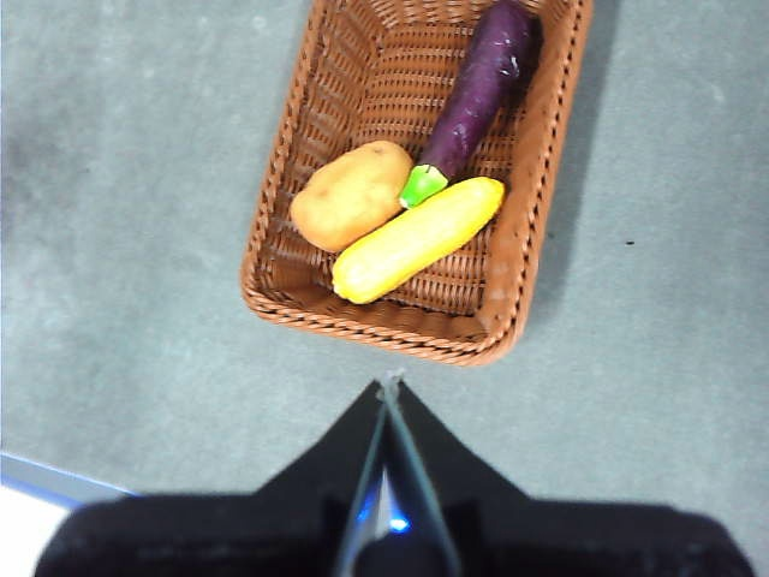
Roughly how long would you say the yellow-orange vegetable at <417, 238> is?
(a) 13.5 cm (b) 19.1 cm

(a)

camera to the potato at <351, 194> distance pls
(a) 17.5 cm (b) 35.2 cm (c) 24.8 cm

(b)

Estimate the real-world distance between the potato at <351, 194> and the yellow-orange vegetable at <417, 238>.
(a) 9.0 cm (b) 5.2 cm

(b)

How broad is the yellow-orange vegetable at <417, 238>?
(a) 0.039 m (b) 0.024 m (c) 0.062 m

(a)

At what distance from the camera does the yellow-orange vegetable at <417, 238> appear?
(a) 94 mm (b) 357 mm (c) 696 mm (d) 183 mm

(b)

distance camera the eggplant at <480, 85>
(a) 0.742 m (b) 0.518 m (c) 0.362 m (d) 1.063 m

(c)

